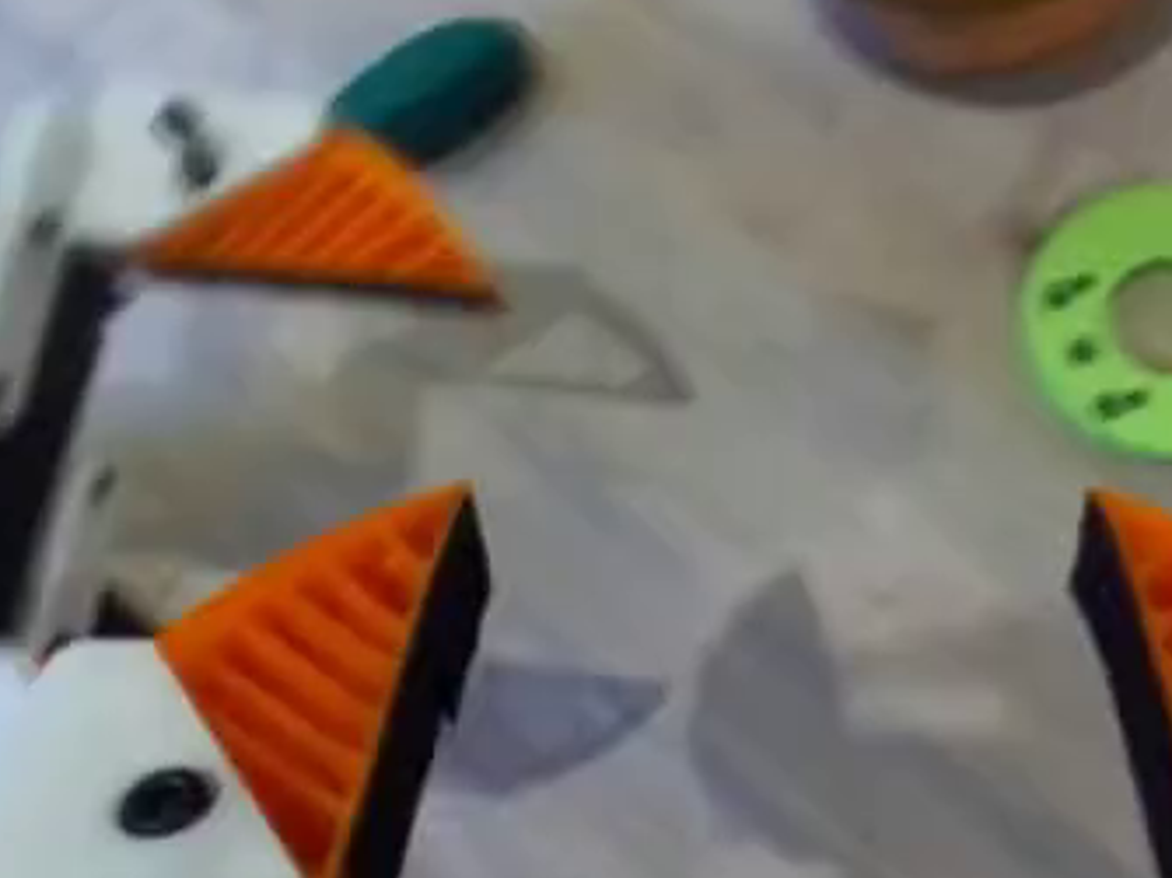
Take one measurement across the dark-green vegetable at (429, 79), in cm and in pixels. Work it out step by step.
Actual size ≈ 4.0 cm
Edges: (402, 43), (476, 141)
Size in the image = √((476 - 402)² + (141 - 43)²) = 123 px
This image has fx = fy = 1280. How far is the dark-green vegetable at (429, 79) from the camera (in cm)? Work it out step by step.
Depth = focal length × actual size / size in the image = 1280 × 4.0 / 123 = 41.6 cm
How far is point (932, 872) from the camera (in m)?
0.40
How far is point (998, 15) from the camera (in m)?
0.36
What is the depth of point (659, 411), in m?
0.44
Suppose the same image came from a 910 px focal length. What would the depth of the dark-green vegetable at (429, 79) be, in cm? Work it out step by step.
Depth = focal length × actual size / size in the image = 910 × 4.0 / 123 = 29.6 cm
